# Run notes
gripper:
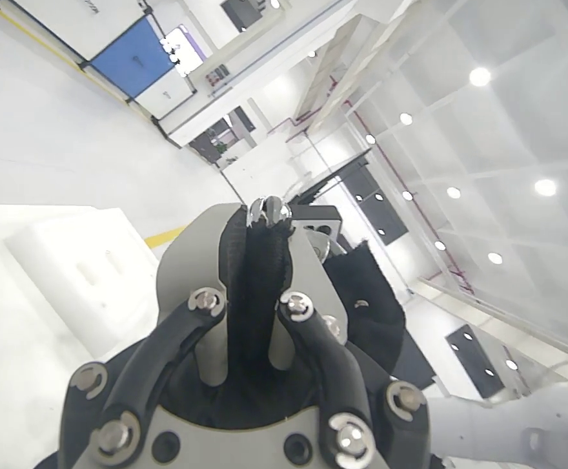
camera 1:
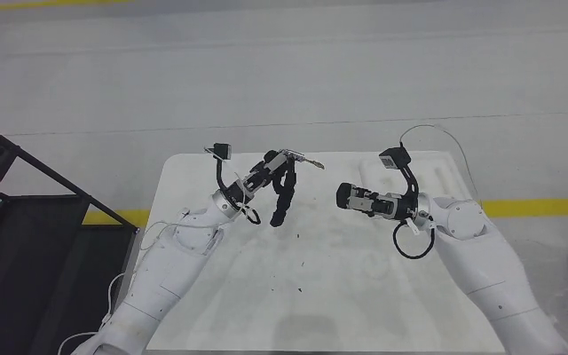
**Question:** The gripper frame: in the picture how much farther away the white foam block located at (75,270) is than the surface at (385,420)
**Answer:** 0.31 m

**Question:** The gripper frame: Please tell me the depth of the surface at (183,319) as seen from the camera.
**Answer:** 0.08 m

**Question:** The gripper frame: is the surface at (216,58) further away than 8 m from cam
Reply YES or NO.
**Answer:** NO

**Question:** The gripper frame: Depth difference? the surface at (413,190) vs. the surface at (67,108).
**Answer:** 4.41 m

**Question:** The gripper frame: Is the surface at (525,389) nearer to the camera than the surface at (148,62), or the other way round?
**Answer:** The surface at (148,62)

